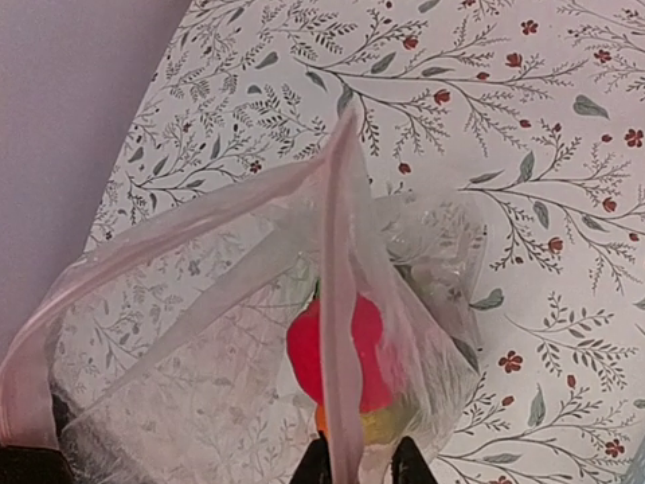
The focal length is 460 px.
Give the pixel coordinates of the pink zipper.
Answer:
[341, 291]

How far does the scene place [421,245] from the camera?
0.366 metres

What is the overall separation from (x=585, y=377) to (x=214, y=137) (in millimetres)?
445

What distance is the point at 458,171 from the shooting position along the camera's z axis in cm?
36.3

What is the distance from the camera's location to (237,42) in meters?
0.536

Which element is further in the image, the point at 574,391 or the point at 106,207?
the point at 106,207

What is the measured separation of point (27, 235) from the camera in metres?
0.558

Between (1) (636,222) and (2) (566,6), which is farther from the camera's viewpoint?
(2) (566,6)

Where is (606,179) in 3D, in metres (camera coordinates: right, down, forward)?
(0.217, -0.046, 0.301)

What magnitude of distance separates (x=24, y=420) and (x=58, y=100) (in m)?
0.585

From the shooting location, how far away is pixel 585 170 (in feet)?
1.019

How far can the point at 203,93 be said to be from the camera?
1.780 feet

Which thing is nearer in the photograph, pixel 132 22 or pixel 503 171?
pixel 503 171

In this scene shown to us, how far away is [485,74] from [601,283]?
204 millimetres

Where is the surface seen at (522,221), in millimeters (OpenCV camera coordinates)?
(153, -15, 329)

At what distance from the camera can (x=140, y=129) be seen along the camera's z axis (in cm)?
59.4

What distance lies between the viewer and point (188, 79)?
1.852ft

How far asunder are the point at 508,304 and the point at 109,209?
1.692 feet
